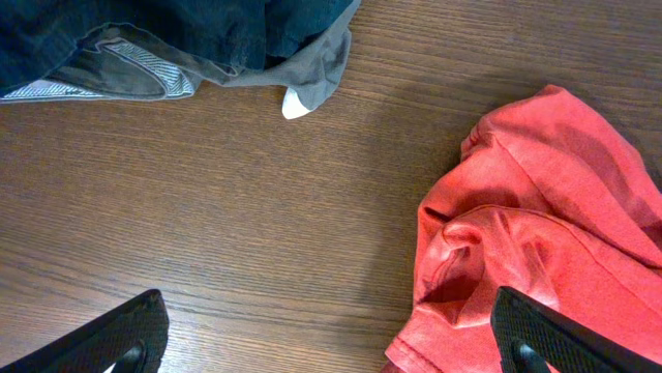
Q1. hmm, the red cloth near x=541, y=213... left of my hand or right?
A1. right

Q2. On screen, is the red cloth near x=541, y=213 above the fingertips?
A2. yes

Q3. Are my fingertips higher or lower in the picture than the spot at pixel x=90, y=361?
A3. higher

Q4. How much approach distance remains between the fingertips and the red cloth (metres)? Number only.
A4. 0.086

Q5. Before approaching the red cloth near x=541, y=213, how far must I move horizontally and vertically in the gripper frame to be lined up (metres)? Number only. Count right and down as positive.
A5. [0.115, 0.021]

